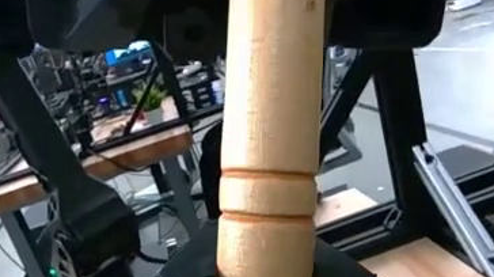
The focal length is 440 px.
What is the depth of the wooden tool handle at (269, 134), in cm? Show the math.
Real span ≈ 1.7 cm
Opposite edges: (223, 132), (319, 137)
Span in the image = sqrt((319 - 223)^2 + (137 - 132)^2) = 96 px
Distance from the camera = focal length * real span / span in the image = 440 * 1.7 / 96 = 7.8 cm
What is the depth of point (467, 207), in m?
0.434
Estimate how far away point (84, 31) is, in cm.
12.6
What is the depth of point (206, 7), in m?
0.162
